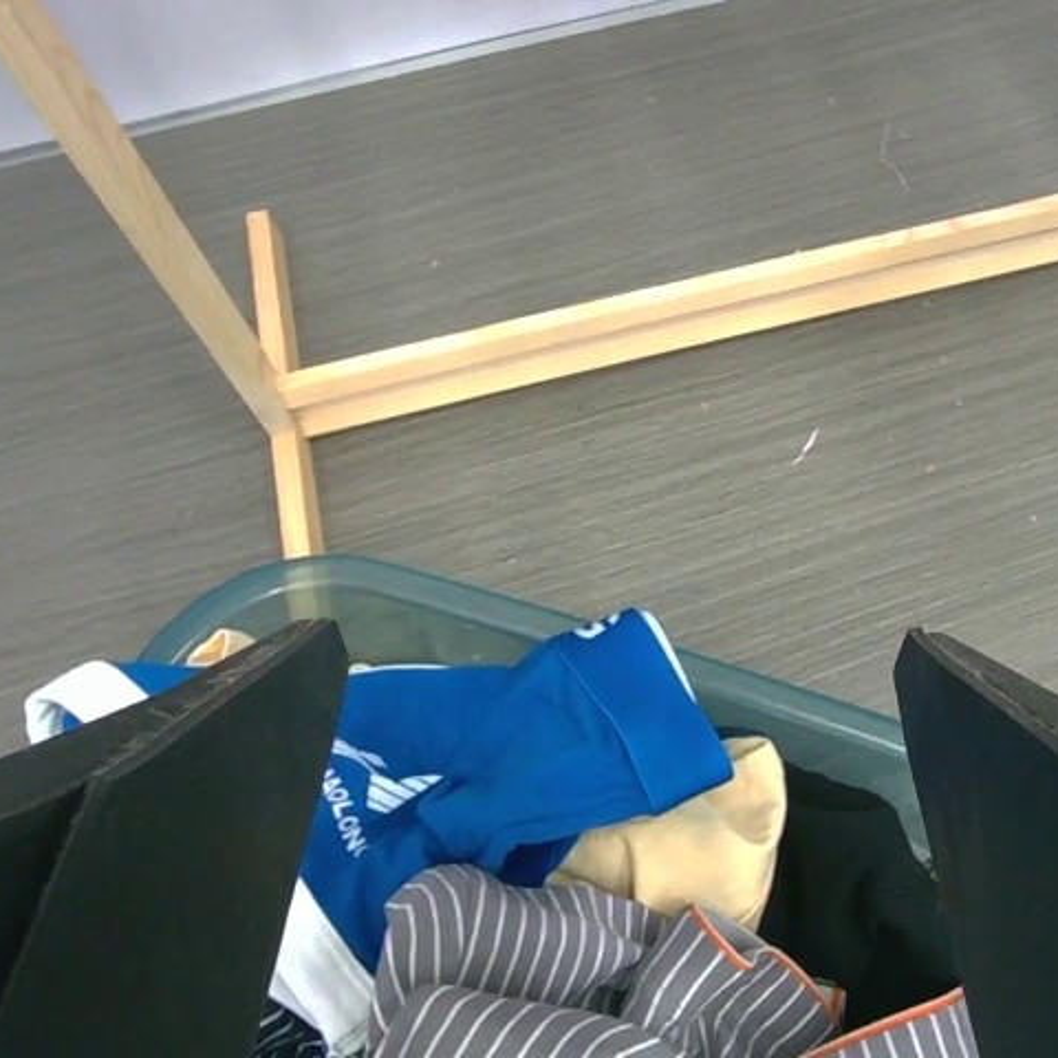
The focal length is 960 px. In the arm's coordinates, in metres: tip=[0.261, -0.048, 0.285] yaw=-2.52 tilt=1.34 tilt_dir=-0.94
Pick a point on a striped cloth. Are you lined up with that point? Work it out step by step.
Striped cloth: pixel (523, 970)
Where the gripper would land, going straight down: (634, 834)
Offset right in the picture: about -0.029 m
Offset up in the picture: about -0.041 m
Picture right, in the arm's axes = (cos(yaw), sin(yaw)) = (cos(-2.52), sin(-2.52)) = (-0.813, -0.582)
Picture up, in the arm's axes = (-sin(yaw), cos(yaw)) = (0.582, -0.813)
Move = offset right * picture right + offset up * picture up = -0.029 * (-0.813, -0.582) + (-0.041) * (0.582, -0.813) = (0.000, 0.050) m
New position = tip + move = (0.261, -0.048) + (0.000, 0.050) = (0.261, 0.002) m
Length of the move = sqrt(0.000^2 + 0.050^2) = 0.050 m
Lined up (within 0.02 m)? 0.050 >= 0.02, so no
